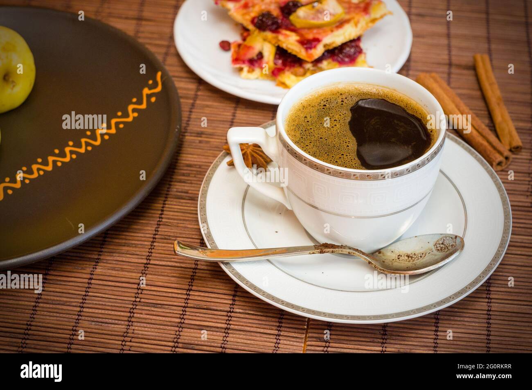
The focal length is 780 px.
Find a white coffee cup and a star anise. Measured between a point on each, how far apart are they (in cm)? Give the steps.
White coffee cup: at (340, 187), depth ≈ 32.6 cm
Star anise: at (251, 156), depth ≈ 40.9 cm
Difference across the image ≈ 4.3 cm
Depth difference = 40.9 - 32.6 = 8.3 cm
Straight-line distance = √(difference across the image² + depth difference²) = √(4.3² + 8.3²) = 9.3 cm
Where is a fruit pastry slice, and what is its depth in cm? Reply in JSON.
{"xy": [287, 63], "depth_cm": 47.6}
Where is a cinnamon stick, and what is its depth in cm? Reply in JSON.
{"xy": [496, 104], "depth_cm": 43.8}
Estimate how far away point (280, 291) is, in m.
0.333
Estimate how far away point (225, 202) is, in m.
0.372
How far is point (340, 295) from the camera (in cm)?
33.1
